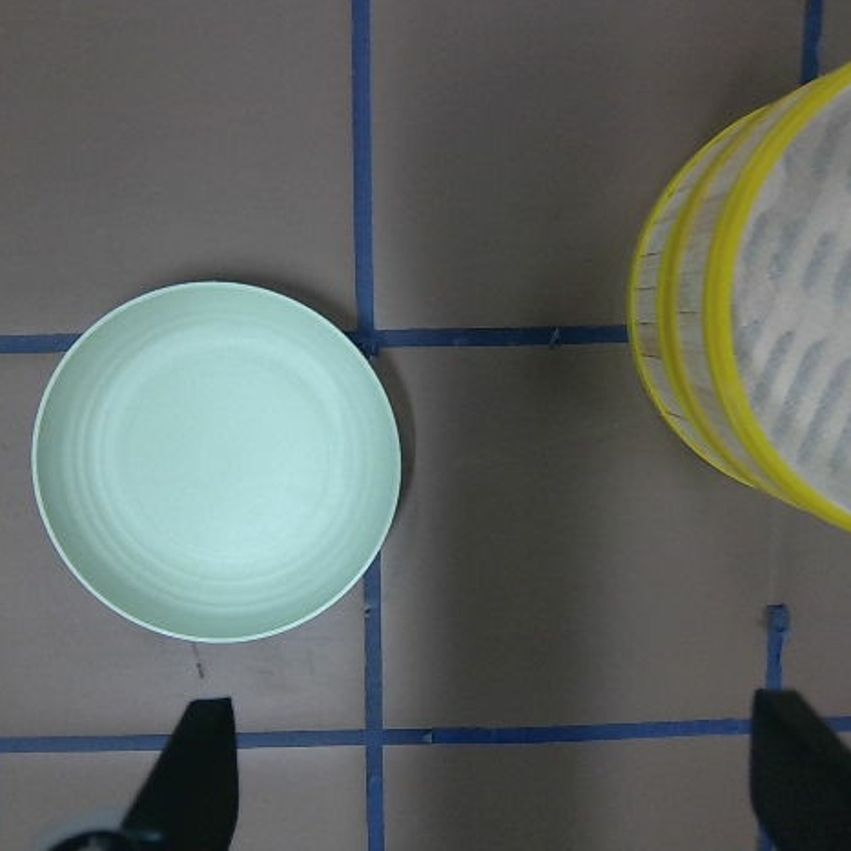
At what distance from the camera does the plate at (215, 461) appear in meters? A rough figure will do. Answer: The distance from the camera to the plate at (215, 461) is 0.49 m.
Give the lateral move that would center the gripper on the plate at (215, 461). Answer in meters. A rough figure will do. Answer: With respect to the gripper tips, the lateral displacement of the plate at (215, 461) is 0.13 m left.
